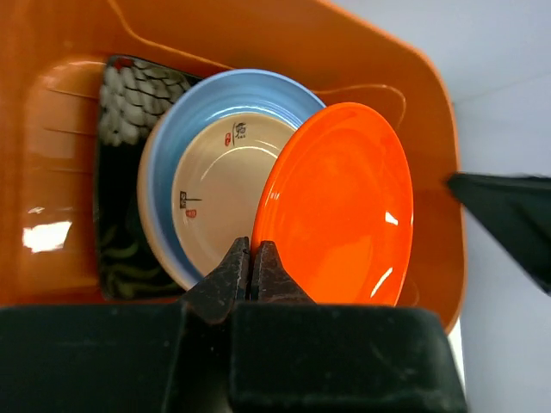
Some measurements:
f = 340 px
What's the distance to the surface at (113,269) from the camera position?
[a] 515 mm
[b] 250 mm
[b] 250 mm
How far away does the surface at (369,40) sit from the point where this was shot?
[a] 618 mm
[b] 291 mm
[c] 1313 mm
[b] 291 mm
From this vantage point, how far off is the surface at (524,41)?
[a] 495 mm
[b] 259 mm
[a] 495 mm
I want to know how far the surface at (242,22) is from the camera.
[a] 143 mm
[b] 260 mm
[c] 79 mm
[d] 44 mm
[b] 260 mm
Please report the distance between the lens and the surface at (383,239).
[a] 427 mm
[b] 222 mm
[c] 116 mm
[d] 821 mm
[b] 222 mm
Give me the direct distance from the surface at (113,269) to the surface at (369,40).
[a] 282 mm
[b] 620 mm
[a] 282 mm
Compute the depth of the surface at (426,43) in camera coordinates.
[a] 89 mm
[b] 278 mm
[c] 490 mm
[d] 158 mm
[c] 490 mm
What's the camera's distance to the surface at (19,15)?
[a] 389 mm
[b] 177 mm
[b] 177 mm
